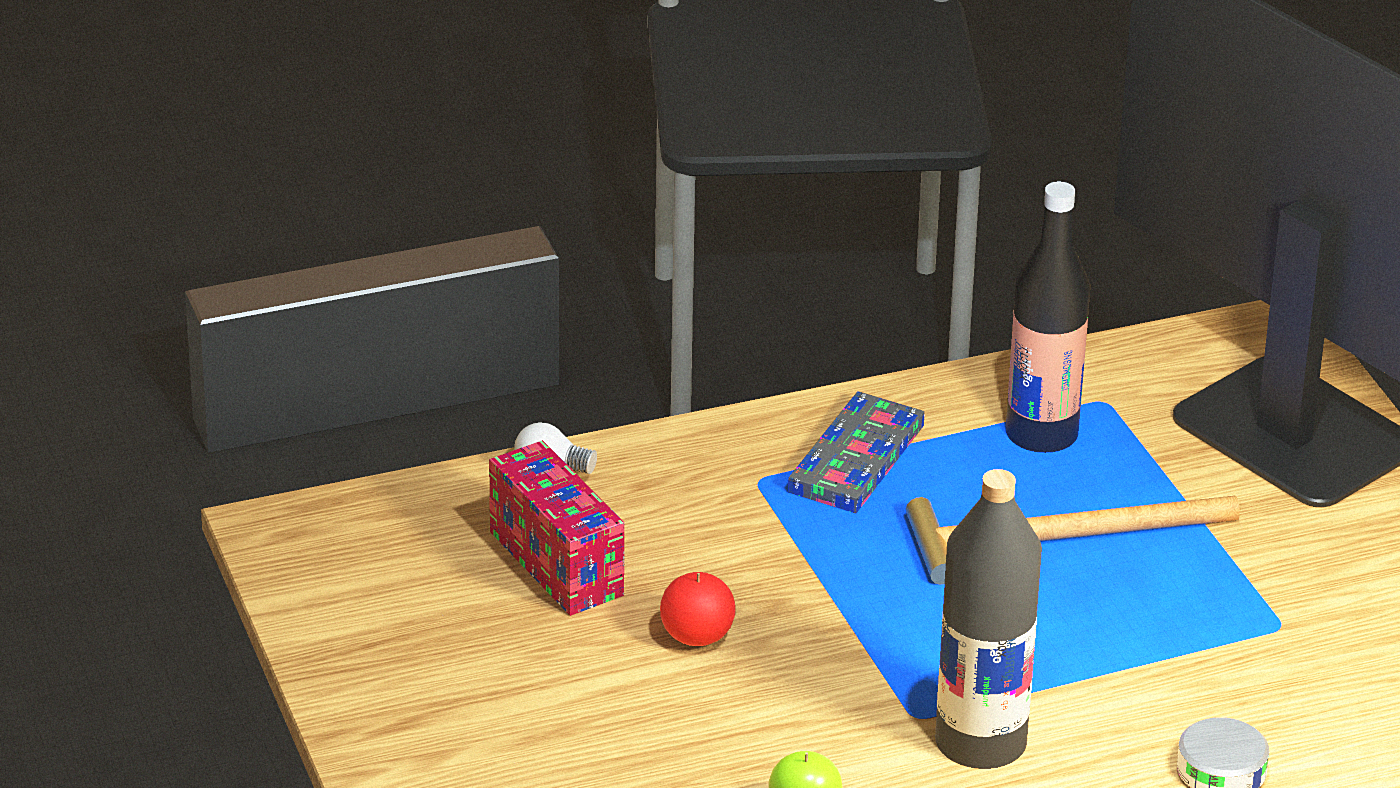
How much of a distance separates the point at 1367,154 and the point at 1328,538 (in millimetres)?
399

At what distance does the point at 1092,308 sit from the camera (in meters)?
6.528

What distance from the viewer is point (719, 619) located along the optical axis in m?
4.407

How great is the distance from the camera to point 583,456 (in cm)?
463.0

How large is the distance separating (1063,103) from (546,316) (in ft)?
3.579

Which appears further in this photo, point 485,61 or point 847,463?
point 485,61

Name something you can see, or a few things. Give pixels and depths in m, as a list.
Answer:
- hammer [1074, 523]: 4.574 m
- box [557, 527]: 4.440 m

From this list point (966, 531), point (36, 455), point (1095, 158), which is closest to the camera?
point (966, 531)

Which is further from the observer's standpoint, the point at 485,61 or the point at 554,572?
the point at 485,61

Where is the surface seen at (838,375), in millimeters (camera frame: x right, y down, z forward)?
(195, -26, 6385)

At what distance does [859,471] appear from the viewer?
4.641 meters

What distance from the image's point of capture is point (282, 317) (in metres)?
6.122

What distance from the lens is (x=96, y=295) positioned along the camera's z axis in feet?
21.371

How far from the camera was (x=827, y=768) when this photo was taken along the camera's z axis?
4.209 m

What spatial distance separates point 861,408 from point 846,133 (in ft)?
4.476

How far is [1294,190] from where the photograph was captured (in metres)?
4.588

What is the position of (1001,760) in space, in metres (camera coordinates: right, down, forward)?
(0.285, 0.347, 4.300)

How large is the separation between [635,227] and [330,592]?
2.236 m
